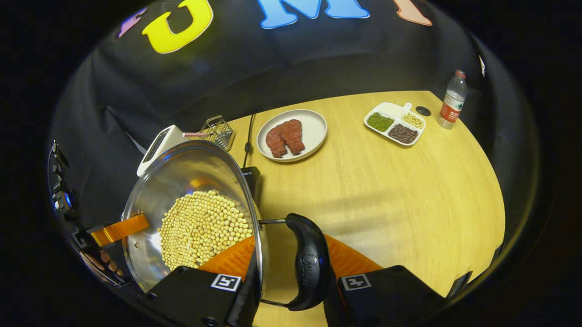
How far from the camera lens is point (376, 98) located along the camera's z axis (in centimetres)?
50.1

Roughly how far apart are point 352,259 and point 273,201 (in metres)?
0.287

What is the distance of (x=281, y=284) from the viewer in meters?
0.234

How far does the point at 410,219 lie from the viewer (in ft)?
0.777

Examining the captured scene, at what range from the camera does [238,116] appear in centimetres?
66.2

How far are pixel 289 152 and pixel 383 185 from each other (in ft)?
0.829

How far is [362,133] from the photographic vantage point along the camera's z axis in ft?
1.372

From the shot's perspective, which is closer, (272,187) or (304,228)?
(304,228)

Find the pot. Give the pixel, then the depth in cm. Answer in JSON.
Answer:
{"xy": [181, 172], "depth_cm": 21.2}

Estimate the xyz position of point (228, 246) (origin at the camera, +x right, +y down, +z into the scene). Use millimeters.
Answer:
(-75, 111, 162)

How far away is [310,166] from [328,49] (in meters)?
0.441

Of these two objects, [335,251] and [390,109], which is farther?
[390,109]

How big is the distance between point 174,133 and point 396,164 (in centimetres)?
66.8

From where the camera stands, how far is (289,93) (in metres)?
0.570

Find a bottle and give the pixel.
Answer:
[451,101]

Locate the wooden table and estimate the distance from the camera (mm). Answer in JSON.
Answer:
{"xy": [396, 198], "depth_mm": 276}

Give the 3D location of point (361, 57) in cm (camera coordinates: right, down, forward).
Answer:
(24.3, -41.5, 41.2)

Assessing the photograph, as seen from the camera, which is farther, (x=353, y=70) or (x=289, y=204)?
(x=353, y=70)

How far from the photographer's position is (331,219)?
0.291m

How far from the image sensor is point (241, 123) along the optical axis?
0.627 metres
